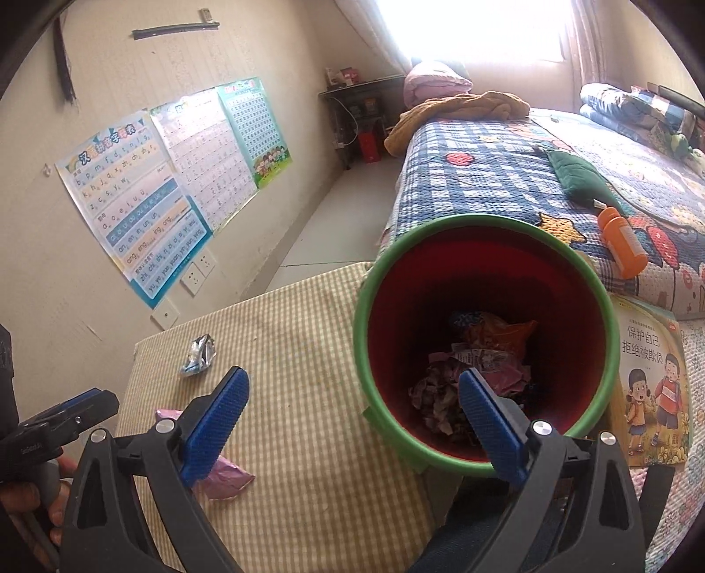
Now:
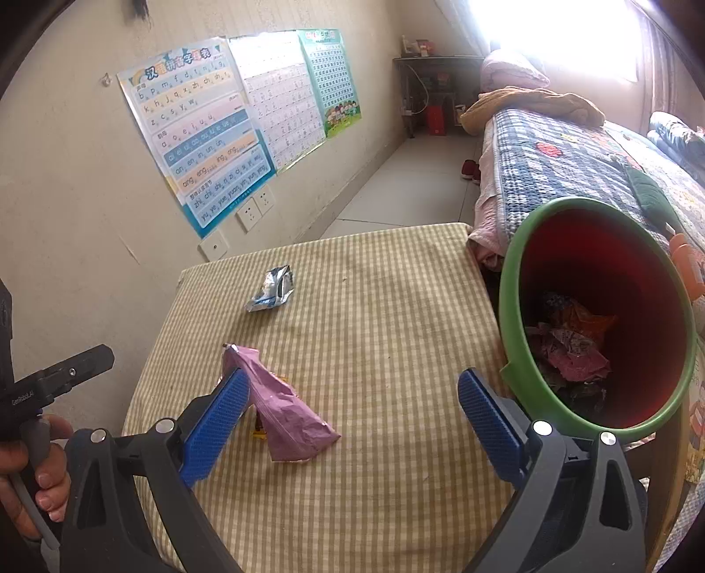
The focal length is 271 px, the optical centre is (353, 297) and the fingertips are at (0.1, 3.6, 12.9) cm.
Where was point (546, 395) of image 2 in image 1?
[398, 434]
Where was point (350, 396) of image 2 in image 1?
[259, 443]
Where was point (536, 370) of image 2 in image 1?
[385, 412]
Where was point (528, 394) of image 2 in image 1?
[388, 434]
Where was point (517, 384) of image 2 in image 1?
[378, 425]
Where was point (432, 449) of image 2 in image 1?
[328, 483]
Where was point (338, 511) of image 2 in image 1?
[262, 537]
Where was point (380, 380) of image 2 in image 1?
[282, 426]
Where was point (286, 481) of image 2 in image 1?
[222, 515]
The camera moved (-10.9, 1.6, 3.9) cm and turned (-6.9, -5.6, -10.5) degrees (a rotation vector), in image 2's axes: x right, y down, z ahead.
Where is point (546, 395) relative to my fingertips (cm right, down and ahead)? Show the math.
Match in image 1: (398, 434)
Lens distortion: too large to triangulate
Depth ~ 15.5 cm
Right of the camera ~ 14.4 cm
Down from the camera ~ 7.3 cm
Offset = (right, down, depth) - fingertips = (14.4, 7.3, 15.5) - (0.1, 3.6, 12.9) = (14.3, 3.7, 2.6) cm
Is that point where the fingertips would close? no
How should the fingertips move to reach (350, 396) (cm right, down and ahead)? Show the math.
Match in image 1: (259, 443)
Lens distortion: too large to triangulate
Depth ~ 27.4 cm
Right of the camera ~ -0.3 cm
Down from the camera ~ 10.5 cm
Offset = (right, down, depth) - fingertips = (-0.3, 10.5, 27.4) - (0.1, 3.6, 12.9) = (-0.4, 6.9, 14.5) cm
Is that point where the fingertips would close? no
